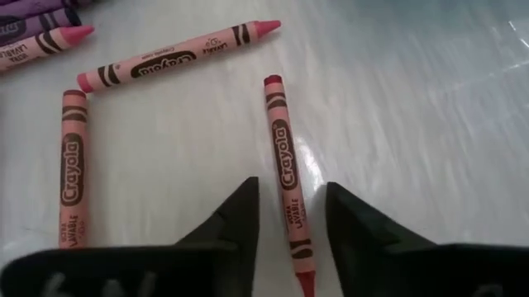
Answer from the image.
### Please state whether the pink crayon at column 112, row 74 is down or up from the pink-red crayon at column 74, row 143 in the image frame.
up

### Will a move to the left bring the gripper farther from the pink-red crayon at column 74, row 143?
no

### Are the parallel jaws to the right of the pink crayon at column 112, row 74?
yes

